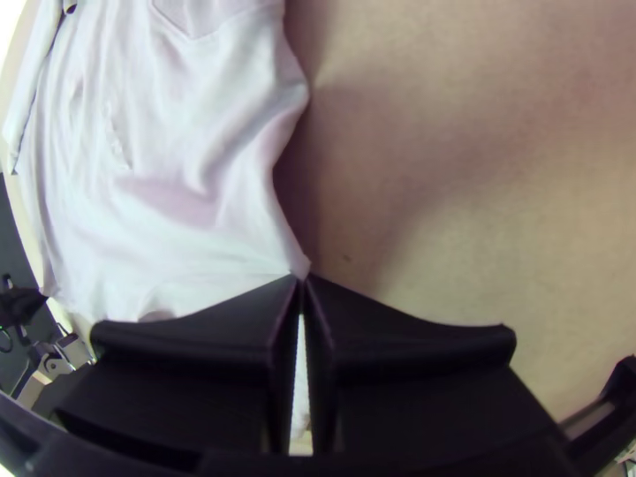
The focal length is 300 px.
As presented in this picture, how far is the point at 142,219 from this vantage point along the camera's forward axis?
17.1 cm

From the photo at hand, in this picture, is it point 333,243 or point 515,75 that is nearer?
point 515,75

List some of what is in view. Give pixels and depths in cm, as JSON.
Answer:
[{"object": "t-shirt", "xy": [172, 213], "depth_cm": 15.4}]

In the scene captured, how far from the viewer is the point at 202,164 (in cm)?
13.2

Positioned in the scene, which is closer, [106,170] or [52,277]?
[106,170]

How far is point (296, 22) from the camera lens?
0.335ft

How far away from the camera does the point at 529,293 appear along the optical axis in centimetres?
10.9

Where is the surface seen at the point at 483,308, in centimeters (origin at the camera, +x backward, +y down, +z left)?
(-12.1, 3.4, -7.5)

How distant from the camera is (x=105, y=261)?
23.0 centimetres

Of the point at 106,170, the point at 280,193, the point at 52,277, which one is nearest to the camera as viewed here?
the point at 280,193

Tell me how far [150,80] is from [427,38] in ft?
0.456

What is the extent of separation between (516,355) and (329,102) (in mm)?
151

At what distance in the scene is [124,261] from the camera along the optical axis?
21.0 cm

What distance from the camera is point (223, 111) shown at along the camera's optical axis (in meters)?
0.117

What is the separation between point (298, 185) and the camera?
5.08 inches

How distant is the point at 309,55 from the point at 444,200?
7.9cm

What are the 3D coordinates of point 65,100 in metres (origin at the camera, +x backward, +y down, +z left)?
(-0.190, -0.123, 0.239)

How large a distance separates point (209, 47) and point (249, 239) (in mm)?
90
